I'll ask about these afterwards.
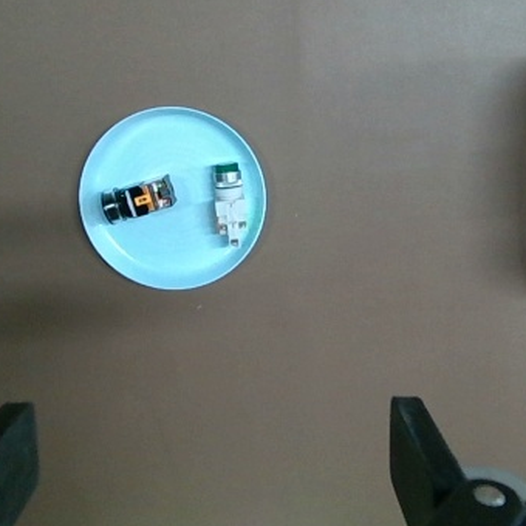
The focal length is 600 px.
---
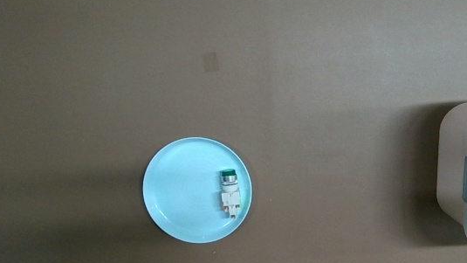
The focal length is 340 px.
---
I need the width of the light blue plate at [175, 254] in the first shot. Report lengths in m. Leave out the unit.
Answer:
0.186
